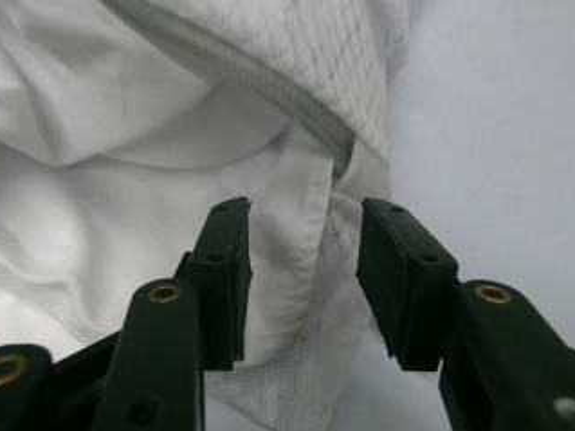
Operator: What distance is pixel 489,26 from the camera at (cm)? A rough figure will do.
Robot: Its depth is about 20 centimeters.
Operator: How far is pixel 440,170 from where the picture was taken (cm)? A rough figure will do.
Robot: Estimated at 17 centimeters.
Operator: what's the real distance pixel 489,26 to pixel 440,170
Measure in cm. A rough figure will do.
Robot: They're about 10 centimeters apart.
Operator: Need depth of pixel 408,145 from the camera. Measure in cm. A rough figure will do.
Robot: That's 17 centimeters.
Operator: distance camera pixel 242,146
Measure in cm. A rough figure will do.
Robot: Pixel 242,146 sits about 14 centimeters away.
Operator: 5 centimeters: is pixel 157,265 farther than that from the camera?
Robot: yes
